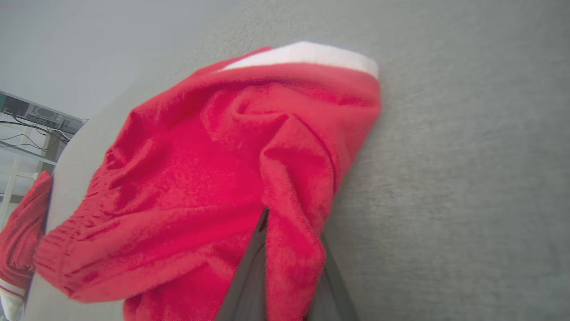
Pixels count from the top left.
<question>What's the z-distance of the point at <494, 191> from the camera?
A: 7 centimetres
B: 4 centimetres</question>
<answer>A</answer>
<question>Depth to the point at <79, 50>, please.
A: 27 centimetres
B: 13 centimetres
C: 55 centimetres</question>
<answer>C</answer>
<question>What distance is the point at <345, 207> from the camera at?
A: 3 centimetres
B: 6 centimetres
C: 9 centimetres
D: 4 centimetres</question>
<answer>C</answer>
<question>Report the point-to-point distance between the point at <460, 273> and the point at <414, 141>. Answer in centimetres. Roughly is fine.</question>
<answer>5 centimetres.</answer>
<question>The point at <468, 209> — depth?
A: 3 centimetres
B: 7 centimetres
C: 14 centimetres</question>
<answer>B</answer>
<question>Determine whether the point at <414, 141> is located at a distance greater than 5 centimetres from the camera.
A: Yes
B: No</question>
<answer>A</answer>
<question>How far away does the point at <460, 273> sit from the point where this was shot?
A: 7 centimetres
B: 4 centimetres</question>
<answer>A</answer>
